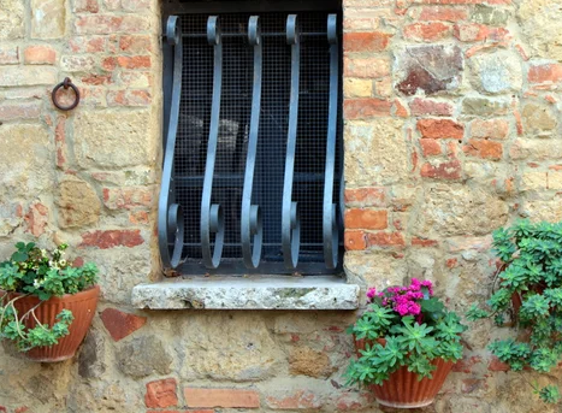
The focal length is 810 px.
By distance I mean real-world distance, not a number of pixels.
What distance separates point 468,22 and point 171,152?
1.33 meters

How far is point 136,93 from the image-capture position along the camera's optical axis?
3315 mm

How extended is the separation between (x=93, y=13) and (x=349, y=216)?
1338 millimetres

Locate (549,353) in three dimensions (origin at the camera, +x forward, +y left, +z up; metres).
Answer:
(2.88, -0.96, -0.53)

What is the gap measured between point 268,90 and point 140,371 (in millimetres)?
1293

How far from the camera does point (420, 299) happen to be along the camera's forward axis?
298 centimetres

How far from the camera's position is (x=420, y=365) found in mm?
2797

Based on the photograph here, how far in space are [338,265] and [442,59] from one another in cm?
95

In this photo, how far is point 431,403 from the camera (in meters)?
3.15

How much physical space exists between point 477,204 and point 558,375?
0.73m

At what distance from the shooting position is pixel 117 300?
3.33m

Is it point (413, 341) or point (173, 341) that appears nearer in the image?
point (413, 341)

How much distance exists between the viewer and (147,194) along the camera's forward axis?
3309mm

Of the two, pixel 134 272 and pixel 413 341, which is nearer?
pixel 413 341

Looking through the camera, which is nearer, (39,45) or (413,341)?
(413,341)

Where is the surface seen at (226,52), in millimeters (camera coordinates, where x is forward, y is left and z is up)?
(3527, 236, 672)

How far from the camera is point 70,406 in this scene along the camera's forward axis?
335 cm

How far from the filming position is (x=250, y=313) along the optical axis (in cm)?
325

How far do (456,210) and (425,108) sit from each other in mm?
416

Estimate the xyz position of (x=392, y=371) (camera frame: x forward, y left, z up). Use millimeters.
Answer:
(2851, -395, -582)

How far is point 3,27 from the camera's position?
3380mm
